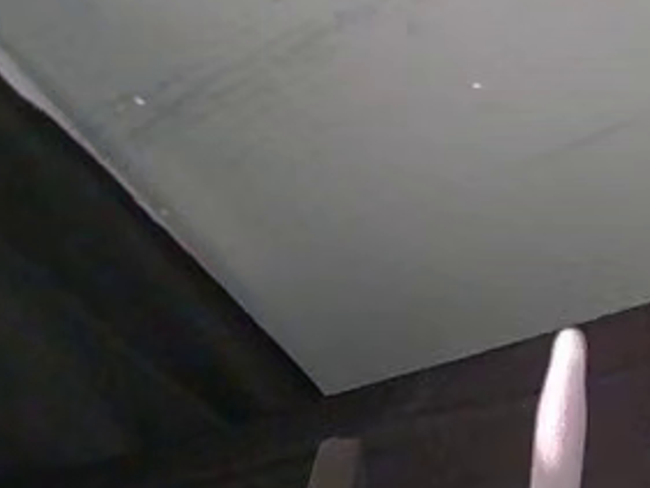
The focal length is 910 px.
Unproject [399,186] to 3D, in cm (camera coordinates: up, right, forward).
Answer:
(5.5, 7.1, 87.1)

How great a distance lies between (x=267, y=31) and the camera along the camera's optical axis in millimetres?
812

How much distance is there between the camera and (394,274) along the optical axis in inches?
37.48

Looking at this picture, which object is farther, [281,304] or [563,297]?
[281,304]

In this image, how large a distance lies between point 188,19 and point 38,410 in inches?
17.10

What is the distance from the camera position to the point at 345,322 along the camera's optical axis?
1030 millimetres

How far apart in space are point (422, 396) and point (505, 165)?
33.9 cm

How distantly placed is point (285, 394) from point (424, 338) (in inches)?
7.10

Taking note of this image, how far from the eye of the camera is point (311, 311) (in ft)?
3.42

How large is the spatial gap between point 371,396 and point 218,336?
0.50 m

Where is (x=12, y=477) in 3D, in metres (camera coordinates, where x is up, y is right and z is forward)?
(-0.227, -0.302, 1.001)

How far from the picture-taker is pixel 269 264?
1.01m

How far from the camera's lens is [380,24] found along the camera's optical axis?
76.2 centimetres

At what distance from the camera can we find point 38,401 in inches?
39.58

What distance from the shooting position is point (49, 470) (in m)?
1.01

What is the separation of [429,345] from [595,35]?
0.43m

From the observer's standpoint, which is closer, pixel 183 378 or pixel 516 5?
pixel 516 5

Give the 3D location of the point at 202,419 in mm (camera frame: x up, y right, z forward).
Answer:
(-190, -129, 1071)

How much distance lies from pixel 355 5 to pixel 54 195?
39.0 centimetres

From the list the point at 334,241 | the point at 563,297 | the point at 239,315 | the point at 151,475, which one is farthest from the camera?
the point at 239,315

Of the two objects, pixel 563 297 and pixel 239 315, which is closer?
pixel 563 297

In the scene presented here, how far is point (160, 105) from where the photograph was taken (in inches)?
36.37

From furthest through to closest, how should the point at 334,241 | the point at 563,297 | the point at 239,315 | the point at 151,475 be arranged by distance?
the point at 239,315
the point at 334,241
the point at 563,297
the point at 151,475
